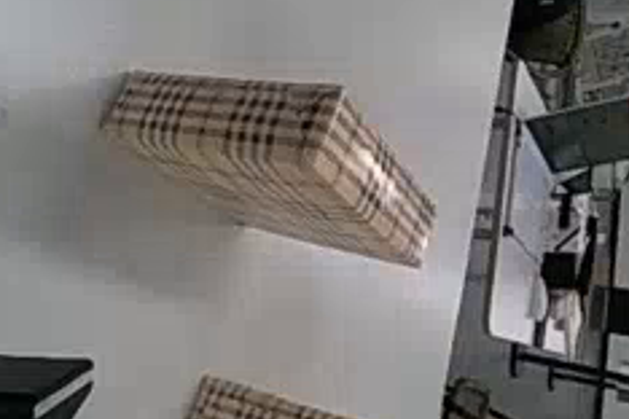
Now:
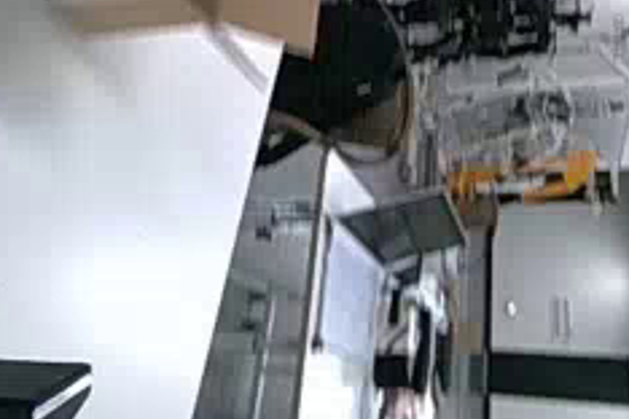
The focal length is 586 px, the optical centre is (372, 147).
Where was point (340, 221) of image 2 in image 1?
[525, 123]
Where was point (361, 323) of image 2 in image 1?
[534, 224]
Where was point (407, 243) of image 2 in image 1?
[577, 152]
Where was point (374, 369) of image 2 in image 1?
[543, 266]
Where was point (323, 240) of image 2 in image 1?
[513, 139]
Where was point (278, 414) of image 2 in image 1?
hidden
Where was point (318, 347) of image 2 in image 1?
[506, 234]
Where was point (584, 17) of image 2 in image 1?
out of view
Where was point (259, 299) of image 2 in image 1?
hidden
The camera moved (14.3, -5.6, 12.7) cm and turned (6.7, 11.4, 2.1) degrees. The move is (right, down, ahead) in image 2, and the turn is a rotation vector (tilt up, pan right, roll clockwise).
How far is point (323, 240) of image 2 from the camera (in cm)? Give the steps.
Match in image 1: (513, 139)
Lens distortion: small
With the camera's turn undone = (513, 139) rotated by (-6.7, -11.4, -2.1) degrees = (395, 204)
Parallax in x = 395 - 323 = 72 px
Pixels from centre = 395 - 372 = 23 px
Depth = (focal length * move right - pixels from centre * move ahead) / parallax = (586 * 14.3 - 23 * 12.7) / 72 = (8379.8 - 292.1) / 72 = 8087.7 / 72 = 112.3 cm
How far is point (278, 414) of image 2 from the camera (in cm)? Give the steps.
Match in image 1: hidden, so can't triangulate
Depth: about 239.2 cm
